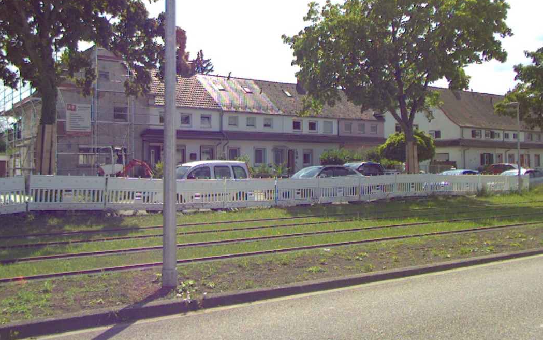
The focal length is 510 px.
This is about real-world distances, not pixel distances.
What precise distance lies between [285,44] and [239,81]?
2221 centimetres

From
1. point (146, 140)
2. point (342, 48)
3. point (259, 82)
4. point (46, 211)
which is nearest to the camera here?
point (46, 211)

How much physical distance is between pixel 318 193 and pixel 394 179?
4.43 meters

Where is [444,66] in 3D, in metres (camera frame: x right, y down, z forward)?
(8.49, -5.04, 26.96)

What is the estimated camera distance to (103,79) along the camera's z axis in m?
32.9

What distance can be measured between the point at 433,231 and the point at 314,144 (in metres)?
33.6

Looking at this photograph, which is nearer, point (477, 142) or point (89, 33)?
point (89, 33)

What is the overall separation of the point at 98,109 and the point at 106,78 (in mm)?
2079

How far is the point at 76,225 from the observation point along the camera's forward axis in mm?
12114

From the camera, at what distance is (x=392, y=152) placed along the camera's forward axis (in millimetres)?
38943

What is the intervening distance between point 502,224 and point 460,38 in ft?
38.5

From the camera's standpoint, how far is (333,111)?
47.5m

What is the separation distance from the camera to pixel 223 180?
17236mm

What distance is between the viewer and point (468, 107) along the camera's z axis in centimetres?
6442

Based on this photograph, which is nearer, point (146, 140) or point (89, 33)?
point (89, 33)

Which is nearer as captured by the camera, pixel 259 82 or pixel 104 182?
pixel 104 182

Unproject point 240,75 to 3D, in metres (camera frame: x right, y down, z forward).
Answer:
(-2.89, -8.23, 45.88)

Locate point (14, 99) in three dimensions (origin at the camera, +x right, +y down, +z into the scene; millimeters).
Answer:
(-16897, -4405, 31308)

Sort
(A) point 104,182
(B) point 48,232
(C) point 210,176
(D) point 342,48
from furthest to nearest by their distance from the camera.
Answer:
(D) point 342,48 > (C) point 210,176 > (A) point 104,182 > (B) point 48,232

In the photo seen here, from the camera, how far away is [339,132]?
156 feet

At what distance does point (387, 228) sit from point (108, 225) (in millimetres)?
6642

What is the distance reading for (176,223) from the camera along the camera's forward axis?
12.8 meters

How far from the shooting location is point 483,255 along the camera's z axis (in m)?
8.91
